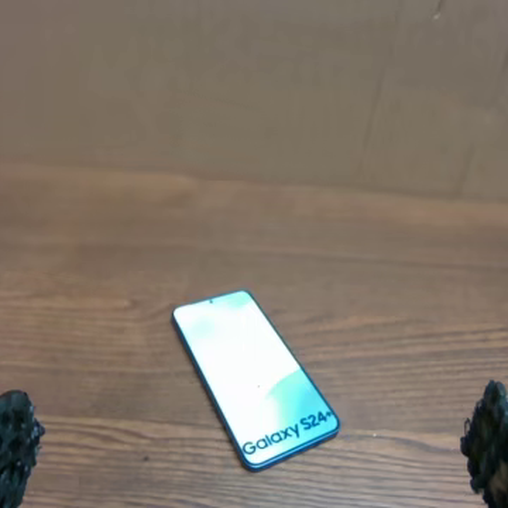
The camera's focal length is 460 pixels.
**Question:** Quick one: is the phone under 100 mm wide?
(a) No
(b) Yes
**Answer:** b

